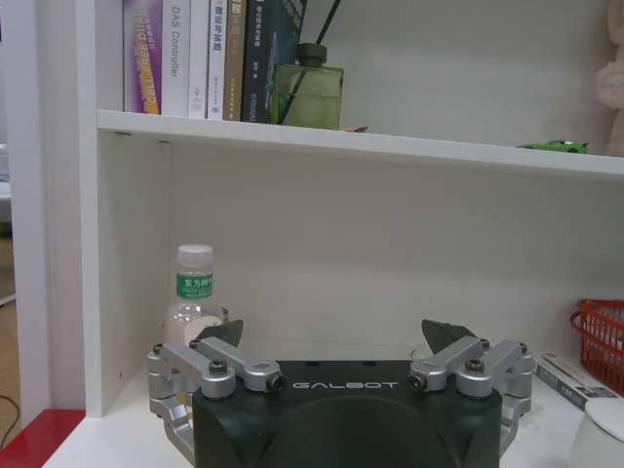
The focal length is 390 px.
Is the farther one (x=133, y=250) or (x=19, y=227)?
(x=19, y=227)

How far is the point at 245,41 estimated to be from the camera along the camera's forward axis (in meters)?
0.429

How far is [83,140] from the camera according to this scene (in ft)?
1.269

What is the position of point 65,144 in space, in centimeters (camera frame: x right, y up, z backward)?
(-40.7, 15.6, -62.7)

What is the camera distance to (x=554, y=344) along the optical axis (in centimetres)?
71.9

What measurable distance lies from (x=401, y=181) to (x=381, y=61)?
196 millimetres

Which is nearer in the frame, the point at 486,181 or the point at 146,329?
the point at 146,329

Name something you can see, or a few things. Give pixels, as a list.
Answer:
- clear green-labelled bottle (193, 293)

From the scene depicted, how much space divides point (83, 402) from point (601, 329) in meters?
0.912

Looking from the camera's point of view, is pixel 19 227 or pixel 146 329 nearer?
pixel 146 329

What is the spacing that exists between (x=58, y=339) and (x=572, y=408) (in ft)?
2.778

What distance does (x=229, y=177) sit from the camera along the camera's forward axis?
641 mm

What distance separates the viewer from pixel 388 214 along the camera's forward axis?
2.177 ft

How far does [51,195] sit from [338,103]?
1.654 feet

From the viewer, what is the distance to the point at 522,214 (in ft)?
2.205

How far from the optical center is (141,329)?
1.829ft

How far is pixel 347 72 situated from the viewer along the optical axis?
617 mm

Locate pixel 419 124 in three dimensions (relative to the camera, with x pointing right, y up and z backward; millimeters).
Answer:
(177, 191, -638)
